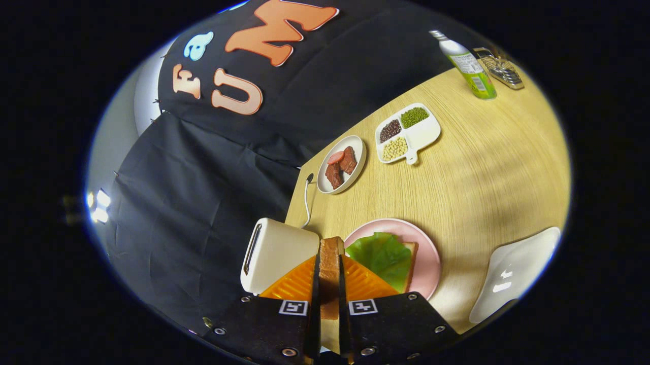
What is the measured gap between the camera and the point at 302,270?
0.111m

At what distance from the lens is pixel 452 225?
17.7cm

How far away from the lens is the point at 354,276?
0.102 metres

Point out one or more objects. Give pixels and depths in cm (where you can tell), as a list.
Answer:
- bottle (466, 65)
- leafy greens (383, 254): 20.8 cm
- wooden table (487, 172)
- pink plate (429, 259): 16.8 cm
- toaster (277, 256): 31.4 cm

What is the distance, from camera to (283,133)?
2.897 feet

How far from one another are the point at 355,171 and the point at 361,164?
0.025 m

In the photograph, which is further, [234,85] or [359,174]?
[234,85]

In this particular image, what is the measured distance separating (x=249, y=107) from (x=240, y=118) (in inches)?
5.46

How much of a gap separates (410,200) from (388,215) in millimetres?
52

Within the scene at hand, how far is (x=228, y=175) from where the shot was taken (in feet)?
3.077

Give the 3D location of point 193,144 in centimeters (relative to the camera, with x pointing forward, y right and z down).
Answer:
(82.9, -95.3, -36.1)

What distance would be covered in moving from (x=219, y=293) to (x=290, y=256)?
826 mm

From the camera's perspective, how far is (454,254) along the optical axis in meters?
0.153

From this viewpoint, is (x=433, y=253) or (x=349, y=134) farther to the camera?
(x=349, y=134)

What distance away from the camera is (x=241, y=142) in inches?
38.87

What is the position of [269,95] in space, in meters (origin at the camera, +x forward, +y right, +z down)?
(0.594, -0.266, -0.481)

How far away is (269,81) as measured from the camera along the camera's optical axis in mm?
516

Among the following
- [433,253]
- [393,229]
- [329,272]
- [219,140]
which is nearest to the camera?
[329,272]
